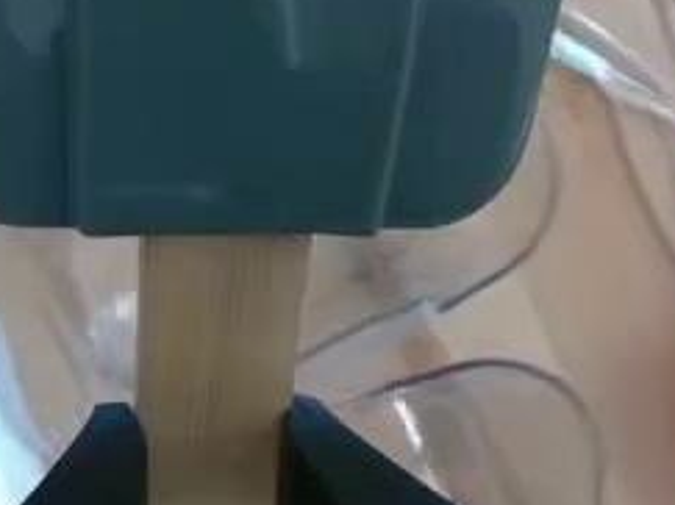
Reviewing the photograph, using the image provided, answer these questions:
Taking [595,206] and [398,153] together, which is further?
[595,206]

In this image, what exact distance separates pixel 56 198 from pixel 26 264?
284 millimetres

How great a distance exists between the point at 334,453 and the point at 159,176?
3.3cm

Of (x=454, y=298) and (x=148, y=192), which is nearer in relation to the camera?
(x=148, y=192)

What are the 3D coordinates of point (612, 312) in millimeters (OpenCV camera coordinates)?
(100, 23, 372)

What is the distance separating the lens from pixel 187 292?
0.298ft

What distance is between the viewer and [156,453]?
0.312 feet

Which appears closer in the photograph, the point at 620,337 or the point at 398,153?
the point at 398,153

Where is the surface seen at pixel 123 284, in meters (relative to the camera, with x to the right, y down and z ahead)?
(-0.085, 0.012, 0.352)

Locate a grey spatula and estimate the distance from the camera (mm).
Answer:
(237, 9), 79 mm

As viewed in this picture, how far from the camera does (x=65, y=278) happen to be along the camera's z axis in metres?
0.35

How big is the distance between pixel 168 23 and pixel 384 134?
22 millimetres

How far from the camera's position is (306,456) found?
0.09 m

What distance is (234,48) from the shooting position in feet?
0.26

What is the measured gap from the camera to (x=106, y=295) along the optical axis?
13.82 inches

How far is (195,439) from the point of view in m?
0.10

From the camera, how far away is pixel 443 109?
87mm

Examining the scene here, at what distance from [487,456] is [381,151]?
29.3cm
